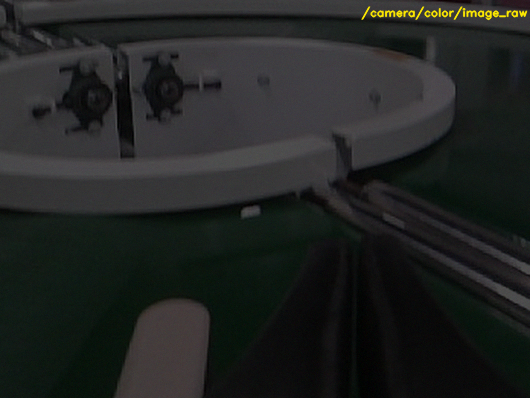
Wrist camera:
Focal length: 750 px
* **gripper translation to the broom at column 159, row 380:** Left: 8.2 centimeters, down: 16.4 centimeters, forward: 16.7 centimeters
